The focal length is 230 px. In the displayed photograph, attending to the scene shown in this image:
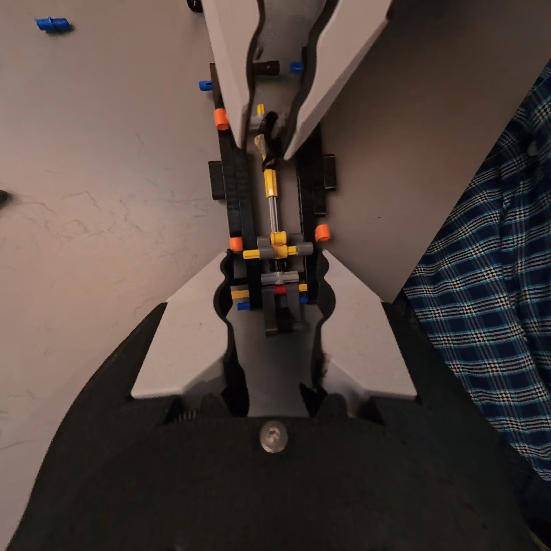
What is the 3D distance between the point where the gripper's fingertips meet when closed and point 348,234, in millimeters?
52

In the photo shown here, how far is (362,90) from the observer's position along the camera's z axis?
0.15m

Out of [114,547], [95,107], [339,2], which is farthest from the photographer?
[95,107]

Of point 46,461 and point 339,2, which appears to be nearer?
point 46,461

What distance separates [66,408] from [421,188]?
0.28 metres

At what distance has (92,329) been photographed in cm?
15.0

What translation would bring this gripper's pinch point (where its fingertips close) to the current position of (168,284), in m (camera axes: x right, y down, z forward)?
(-0.071, 0.021, 0.001)

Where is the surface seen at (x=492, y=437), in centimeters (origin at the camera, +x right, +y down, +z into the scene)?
(14.8, 11.1, 15.8)

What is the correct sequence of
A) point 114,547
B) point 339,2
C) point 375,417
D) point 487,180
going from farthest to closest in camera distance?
point 487,180
point 339,2
point 375,417
point 114,547

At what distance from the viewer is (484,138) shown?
0.16 m

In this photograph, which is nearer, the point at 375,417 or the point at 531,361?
the point at 375,417

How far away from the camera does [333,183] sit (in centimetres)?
14.9

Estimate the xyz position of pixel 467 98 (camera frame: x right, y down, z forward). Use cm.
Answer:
(13.2, -12.2, 16.0)

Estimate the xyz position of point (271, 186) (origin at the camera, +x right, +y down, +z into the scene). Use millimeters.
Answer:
(-3, -55, 144)

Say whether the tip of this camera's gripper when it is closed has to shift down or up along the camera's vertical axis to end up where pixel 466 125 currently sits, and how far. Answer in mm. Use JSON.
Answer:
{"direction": "up", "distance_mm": 89}

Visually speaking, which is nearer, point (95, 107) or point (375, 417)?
point (375, 417)

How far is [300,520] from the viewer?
3.9cm

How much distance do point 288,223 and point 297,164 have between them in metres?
0.04

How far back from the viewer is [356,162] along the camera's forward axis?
157 mm

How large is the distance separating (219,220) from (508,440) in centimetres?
24.8

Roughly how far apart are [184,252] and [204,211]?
30 millimetres

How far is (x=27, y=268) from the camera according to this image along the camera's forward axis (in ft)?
0.48

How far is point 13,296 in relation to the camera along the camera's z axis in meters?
0.15

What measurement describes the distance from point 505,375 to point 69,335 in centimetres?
28.9

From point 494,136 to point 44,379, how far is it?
1.133ft

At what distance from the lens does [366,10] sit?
82mm

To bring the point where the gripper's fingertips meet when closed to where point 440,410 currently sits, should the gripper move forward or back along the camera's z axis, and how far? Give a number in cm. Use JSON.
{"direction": "back", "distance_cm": 9.4}
